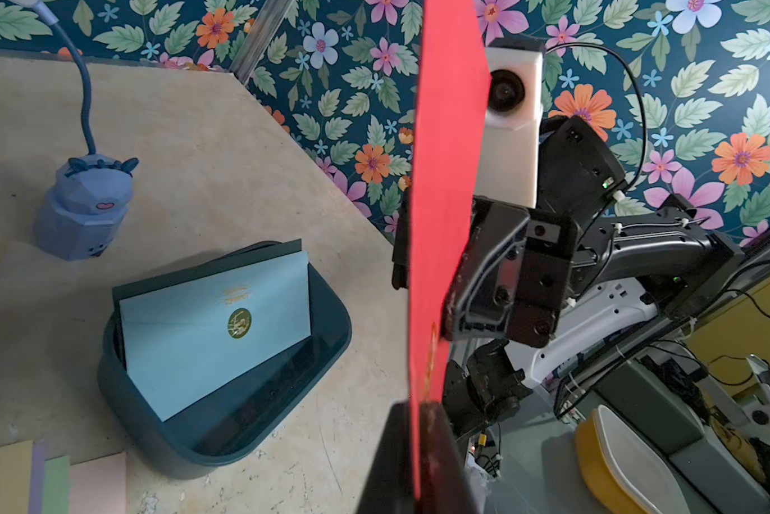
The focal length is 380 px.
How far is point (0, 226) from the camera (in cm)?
35.7
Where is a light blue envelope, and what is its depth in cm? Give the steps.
Pixel: (213, 325)
Edge pixels: (207, 276), (234, 377)
Span in the image = √((234 − 207)² + (377 − 276)²) = 105 px
Actual span ≈ 11.3 cm
Distance = focal length × actual span / span in the image = 380 × 11.3 / 105 = 40.9 cm
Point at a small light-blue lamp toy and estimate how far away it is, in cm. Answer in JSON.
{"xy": [86, 206], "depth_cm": 34.4}
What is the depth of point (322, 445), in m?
0.431
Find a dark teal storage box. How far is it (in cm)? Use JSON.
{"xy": [221, 428], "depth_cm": 37.2}
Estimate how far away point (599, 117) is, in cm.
70.6
